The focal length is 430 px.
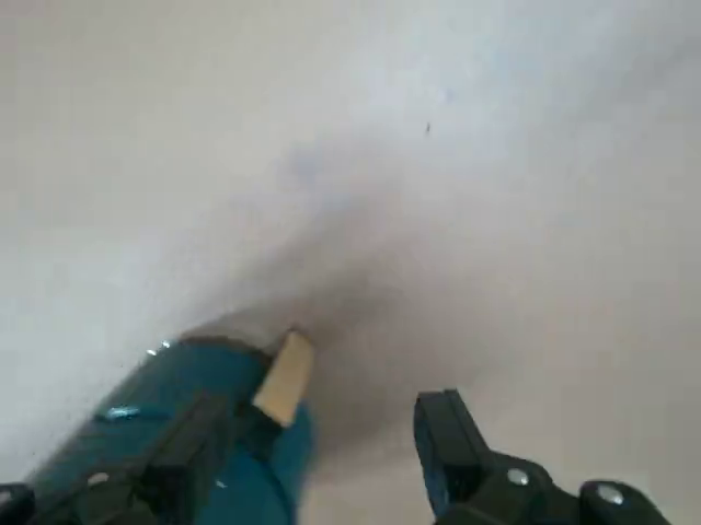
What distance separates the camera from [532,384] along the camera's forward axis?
46.3 centimetres

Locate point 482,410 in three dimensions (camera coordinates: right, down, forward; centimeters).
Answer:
(14.4, 16.2, 47.4)

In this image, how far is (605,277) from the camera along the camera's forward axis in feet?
1.403

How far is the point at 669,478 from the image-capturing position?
491mm

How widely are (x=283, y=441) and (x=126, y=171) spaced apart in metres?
0.298

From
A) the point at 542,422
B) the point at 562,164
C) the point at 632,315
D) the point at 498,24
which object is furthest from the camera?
the point at 542,422

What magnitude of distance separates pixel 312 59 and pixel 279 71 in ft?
0.104

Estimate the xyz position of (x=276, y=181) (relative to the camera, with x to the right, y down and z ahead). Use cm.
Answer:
(-7.5, -8.3, 41.0)

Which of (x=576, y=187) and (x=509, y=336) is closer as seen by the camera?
(x=576, y=187)

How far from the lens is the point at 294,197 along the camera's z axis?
0.414 metres

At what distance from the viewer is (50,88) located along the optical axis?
0.391m

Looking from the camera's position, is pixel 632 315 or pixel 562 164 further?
pixel 632 315

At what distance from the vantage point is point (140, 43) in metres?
0.379

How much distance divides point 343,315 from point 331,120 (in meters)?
0.195

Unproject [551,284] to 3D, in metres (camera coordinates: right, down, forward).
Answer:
(0.202, 0.018, 0.432)

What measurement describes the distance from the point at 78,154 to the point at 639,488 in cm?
71.5

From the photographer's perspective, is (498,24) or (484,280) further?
(484,280)

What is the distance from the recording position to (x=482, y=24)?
367 mm

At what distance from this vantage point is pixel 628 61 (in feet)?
1.220

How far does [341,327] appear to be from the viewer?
451 mm

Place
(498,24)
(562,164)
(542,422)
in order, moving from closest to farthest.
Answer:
(498,24)
(562,164)
(542,422)

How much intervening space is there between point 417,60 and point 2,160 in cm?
41.0

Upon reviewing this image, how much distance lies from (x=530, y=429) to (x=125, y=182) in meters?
0.508
